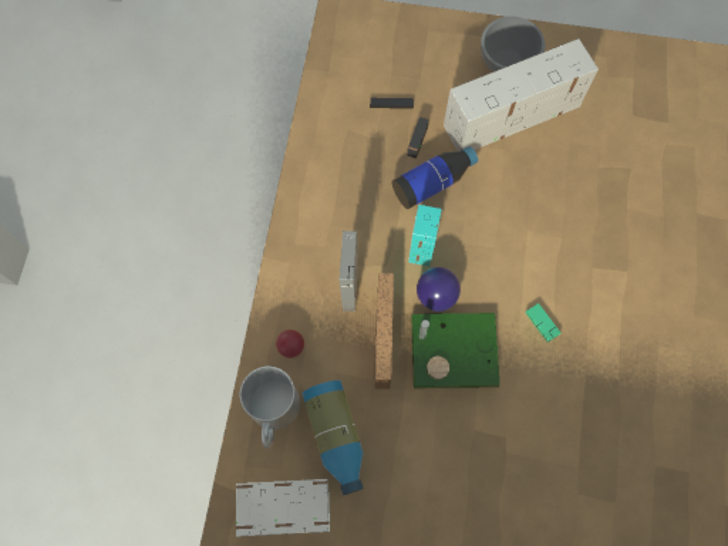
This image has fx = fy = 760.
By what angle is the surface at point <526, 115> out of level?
approximately 90 degrees
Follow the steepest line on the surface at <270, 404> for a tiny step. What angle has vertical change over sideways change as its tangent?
approximately 0 degrees
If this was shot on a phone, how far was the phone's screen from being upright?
approximately 71 degrees
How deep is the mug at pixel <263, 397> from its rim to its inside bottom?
approximately 8.9 cm
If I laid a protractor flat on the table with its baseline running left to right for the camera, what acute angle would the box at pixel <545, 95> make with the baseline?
approximately 24 degrees
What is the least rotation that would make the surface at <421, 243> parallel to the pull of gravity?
approximately 0 degrees
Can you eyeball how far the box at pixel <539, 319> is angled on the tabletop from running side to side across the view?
approximately 57 degrees
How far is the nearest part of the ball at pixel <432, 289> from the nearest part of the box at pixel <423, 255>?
approximately 1.6 cm
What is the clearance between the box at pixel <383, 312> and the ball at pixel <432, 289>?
approximately 3.6 cm
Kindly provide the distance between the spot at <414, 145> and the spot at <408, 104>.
approximately 9.2 cm
